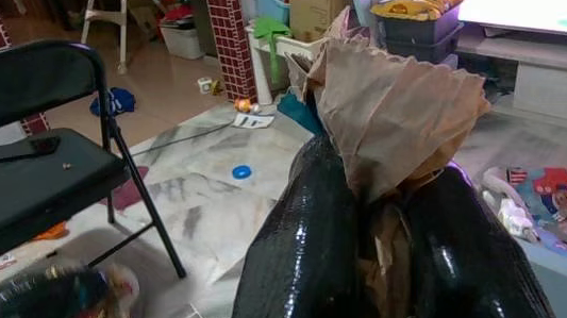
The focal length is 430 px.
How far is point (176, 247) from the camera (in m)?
1.327
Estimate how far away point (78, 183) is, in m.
1.006
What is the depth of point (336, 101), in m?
0.075
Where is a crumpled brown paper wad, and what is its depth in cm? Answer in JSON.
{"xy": [395, 113], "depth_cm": 6.8}
